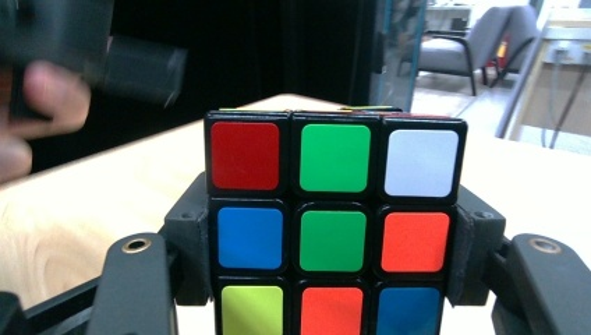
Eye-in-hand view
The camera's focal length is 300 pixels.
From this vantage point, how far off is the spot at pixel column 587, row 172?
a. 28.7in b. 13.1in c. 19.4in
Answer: b.
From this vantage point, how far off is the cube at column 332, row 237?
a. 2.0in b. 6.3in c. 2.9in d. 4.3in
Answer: c.
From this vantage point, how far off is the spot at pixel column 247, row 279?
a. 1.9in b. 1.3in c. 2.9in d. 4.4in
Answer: c.
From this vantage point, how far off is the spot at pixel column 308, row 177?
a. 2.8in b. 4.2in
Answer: a.
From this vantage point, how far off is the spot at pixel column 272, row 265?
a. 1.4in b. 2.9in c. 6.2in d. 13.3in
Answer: b.
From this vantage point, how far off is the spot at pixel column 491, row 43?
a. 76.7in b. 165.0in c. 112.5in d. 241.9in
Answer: c.
